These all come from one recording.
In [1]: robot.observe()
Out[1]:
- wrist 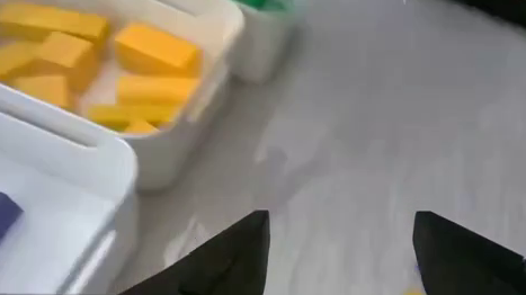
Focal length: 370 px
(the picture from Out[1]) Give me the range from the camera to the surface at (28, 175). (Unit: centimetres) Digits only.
26.0
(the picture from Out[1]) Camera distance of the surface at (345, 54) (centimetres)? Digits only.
38.7
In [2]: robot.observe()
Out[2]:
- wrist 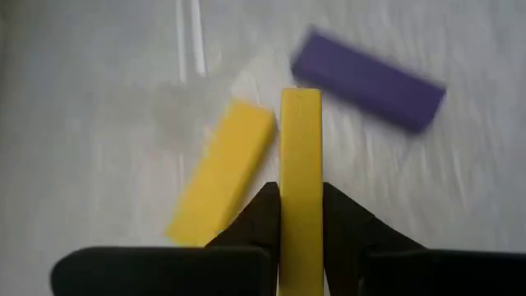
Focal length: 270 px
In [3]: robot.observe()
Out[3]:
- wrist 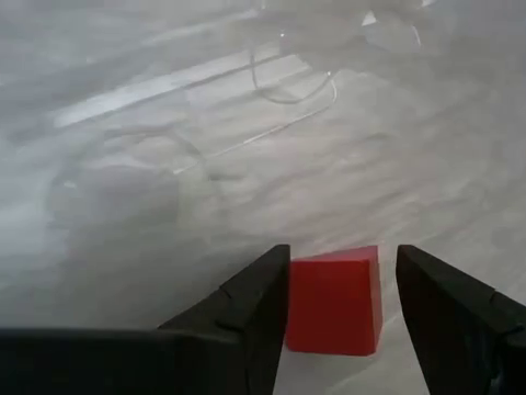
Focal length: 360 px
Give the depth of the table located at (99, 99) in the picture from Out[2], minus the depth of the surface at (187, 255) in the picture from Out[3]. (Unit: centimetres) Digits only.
4.6
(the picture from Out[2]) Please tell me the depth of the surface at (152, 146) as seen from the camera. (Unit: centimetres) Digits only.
14.4
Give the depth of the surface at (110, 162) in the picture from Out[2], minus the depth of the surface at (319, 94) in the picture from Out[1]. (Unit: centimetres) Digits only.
-20.4
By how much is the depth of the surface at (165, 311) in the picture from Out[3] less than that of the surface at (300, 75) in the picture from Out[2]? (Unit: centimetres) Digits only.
3.7
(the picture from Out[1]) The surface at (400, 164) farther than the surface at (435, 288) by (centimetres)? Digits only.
22.9
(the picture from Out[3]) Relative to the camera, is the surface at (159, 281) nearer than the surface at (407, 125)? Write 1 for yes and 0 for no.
1
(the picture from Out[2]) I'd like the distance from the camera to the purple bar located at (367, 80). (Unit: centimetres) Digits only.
13.3
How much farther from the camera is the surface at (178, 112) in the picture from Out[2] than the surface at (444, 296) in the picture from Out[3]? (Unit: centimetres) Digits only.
7.9
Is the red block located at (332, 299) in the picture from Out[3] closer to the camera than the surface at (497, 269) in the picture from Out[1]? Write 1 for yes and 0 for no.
0
